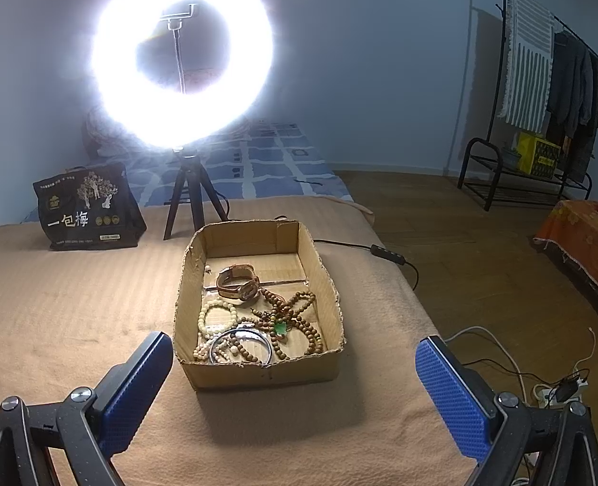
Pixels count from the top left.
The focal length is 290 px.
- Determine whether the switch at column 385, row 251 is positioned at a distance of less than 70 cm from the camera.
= Yes.
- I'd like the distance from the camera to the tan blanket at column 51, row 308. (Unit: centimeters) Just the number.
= 33.7
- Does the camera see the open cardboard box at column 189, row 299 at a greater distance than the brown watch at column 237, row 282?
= No.
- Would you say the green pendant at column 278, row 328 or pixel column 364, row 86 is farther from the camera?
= pixel column 364, row 86
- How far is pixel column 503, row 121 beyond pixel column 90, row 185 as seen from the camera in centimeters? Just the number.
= 95.9
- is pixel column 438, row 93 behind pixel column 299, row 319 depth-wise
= Yes.
